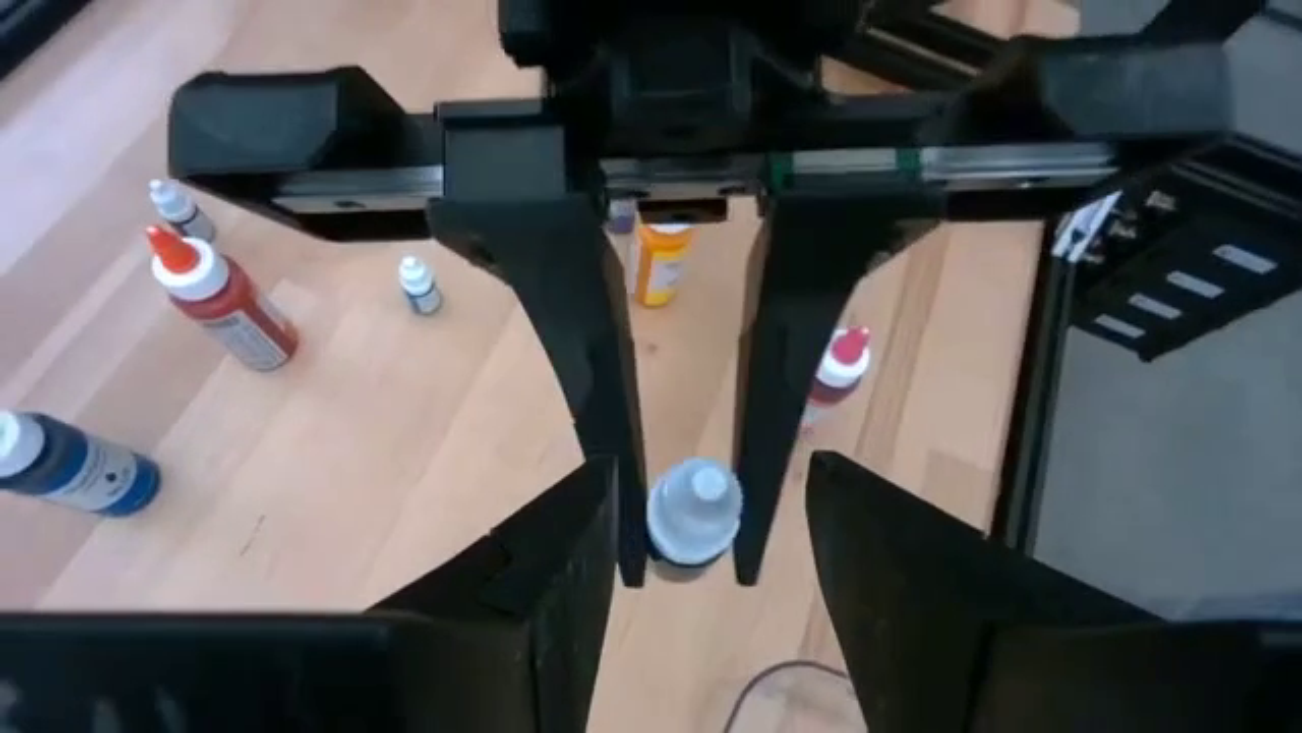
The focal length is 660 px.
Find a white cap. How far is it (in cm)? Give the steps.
Position in the image: (694, 501)
Endpoints: (694, 459), (694, 565)
Size in pixels = 565 - 459 = 106 px
Actual size ≈ 1.9 cm
Depth = focal length * actual size / size in pixels = 660 * 1.9 / 106 = 11.8 cm
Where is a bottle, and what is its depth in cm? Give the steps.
Position in the image: (210, 286)
Endpoints: (196, 320), (241, 267)
Size in pixels = sqrt((241 - 196)^2 + (320 - 267)^2) = 70 px
Actual size ≈ 3.3 cm
Depth = focal length * actual size / size in pixels = 660 * 3.3 / 70 = 31.1 cm
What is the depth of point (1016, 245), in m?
0.496
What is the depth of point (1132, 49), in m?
0.104
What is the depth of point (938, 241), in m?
0.487
